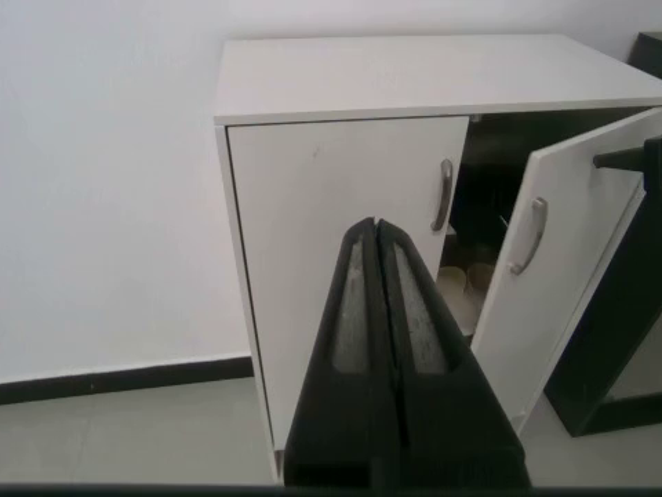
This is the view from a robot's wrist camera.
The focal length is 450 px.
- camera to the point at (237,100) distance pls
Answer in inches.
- 18 inches.
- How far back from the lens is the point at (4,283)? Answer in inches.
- 32 inches.
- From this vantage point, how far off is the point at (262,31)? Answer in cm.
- 64 centimeters.
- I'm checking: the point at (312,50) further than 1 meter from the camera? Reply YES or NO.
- NO.
